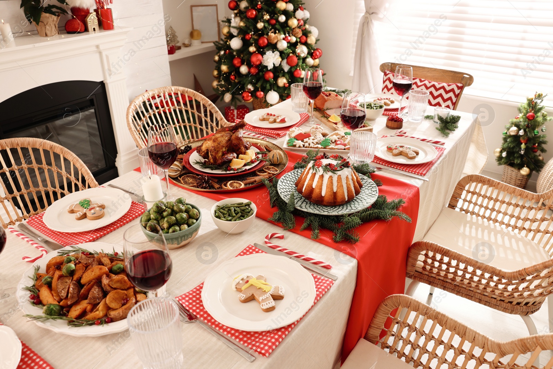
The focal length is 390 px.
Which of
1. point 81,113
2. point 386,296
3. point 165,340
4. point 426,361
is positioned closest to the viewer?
point 165,340

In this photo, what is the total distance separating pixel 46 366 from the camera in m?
0.71

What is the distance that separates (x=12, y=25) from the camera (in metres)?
2.33

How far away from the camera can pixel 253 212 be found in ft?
3.61

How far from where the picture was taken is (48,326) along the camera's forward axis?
76cm

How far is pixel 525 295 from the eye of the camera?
1294 millimetres

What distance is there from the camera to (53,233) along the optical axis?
42.9 inches

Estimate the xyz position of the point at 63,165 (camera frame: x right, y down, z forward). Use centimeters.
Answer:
(-75, -7, 136)

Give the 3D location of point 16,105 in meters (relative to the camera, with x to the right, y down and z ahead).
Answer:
(-1.58, -0.48, 2.36)

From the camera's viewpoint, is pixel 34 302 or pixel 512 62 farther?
pixel 512 62

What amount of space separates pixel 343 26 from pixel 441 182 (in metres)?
2.45

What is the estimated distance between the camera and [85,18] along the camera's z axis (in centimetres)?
258

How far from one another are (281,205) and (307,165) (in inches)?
5.9

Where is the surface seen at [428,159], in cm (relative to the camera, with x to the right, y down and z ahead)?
(59, -10, 150)

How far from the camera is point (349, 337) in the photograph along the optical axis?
1.11 m

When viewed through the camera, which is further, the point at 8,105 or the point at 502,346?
the point at 8,105

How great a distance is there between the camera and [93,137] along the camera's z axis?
2.94 metres

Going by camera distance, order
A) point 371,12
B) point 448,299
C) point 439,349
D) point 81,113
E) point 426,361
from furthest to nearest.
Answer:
1. point 371,12
2. point 81,113
3. point 448,299
4. point 439,349
5. point 426,361

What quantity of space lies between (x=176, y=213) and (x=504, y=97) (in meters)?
3.05

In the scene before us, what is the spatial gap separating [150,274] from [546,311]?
215cm

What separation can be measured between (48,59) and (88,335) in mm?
2247

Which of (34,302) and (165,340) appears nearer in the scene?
(165,340)

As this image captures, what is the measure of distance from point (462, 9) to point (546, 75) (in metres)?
0.81
